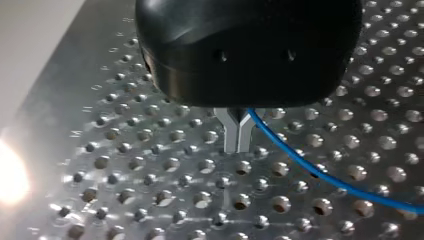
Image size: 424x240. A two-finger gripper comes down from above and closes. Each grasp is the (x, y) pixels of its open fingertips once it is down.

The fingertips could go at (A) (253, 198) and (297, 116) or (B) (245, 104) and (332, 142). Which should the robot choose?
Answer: A

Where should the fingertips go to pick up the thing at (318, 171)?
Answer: [[245, 179], [313, 137]]

